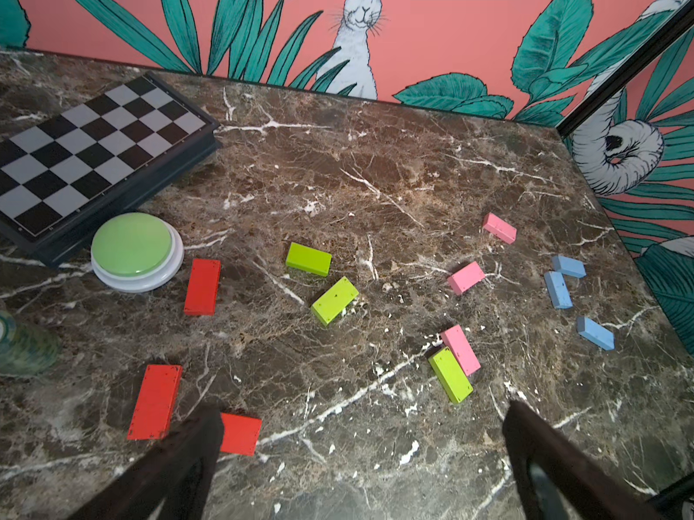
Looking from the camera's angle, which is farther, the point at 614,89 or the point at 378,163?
the point at 614,89

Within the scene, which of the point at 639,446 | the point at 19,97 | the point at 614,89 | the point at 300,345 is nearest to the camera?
the point at 300,345

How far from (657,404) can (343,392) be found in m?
0.55

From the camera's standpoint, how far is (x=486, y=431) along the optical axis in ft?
1.25

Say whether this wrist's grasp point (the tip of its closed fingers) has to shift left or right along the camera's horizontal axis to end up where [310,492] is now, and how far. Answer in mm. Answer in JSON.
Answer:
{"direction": "left", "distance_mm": 42}

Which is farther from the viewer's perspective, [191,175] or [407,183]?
[407,183]

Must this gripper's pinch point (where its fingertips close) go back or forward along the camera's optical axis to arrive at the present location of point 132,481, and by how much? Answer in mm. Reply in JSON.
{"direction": "back", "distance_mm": 29}

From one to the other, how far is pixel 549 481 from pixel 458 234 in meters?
0.47

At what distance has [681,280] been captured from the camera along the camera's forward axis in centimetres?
59.3

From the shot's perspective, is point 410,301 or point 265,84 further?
point 265,84

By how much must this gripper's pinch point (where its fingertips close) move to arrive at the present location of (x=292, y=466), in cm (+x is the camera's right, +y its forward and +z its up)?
(-6.1, 21.7, -15.5)

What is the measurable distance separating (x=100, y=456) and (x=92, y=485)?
2.0 centimetres

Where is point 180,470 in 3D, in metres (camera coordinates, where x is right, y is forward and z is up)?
(-0.042, 0.078, -0.050)

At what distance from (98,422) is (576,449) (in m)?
0.38

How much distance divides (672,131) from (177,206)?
963 millimetres

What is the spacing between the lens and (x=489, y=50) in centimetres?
57.3

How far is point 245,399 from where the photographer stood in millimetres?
327

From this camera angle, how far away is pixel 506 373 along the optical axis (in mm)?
422

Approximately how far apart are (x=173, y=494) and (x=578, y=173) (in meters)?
0.93

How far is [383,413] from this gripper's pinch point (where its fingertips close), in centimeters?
29.3

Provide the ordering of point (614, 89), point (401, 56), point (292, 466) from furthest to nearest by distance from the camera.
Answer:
point (614, 89) → point (401, 56) → point (292, 466)

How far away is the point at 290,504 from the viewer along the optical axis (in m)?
0.30

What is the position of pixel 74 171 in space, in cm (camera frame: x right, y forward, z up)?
(-30.3, 33.7, 9.2)

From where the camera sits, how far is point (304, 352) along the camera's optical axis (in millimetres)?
362

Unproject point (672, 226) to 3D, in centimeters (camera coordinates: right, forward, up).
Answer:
(72.5, 60.9, 6.9)

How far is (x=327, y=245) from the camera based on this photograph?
430mm
